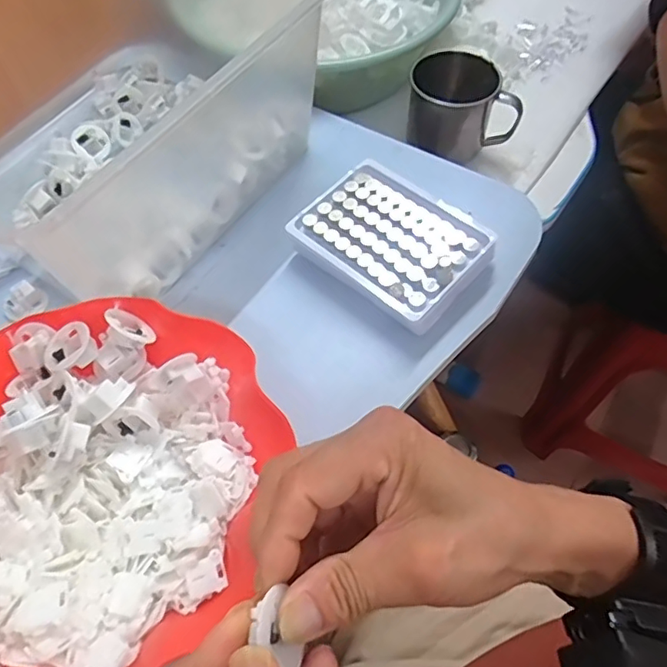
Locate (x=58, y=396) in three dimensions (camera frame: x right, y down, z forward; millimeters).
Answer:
(-164, 37, 335)

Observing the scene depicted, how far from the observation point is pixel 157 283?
1.392 feet

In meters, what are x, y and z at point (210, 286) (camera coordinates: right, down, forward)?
(-0.097, -0.037, 0.443)

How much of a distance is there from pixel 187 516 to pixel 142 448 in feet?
0.171

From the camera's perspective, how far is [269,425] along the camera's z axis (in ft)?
1.035

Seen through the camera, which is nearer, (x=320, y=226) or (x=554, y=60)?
(x=320, y=226)

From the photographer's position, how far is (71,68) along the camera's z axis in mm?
551

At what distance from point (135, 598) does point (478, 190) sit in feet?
1.249

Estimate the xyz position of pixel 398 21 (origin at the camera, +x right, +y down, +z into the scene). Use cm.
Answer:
(6.5, -31.4, 56.6)

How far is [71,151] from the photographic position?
49.7 centimetres

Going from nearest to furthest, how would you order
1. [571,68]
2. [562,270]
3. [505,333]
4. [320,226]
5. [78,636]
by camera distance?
[78,636] < [320,226] < [571,68] < [562,270] < [505,333]

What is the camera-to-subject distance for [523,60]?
24.75 inches

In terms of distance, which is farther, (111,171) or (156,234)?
(156,234)

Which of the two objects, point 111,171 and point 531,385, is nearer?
point 111,171

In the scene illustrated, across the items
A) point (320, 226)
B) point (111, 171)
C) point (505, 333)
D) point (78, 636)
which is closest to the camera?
point (78, 636)

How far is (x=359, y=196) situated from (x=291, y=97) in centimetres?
10.4

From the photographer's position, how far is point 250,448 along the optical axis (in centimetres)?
32.9

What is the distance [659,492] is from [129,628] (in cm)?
92.9

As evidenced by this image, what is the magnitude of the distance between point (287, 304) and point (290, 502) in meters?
0.236

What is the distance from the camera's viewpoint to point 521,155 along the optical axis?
559 mm

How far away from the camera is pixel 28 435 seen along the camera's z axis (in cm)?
30.8

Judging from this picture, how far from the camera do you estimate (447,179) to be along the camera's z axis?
0.477 metres

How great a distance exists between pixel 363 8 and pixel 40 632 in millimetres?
569
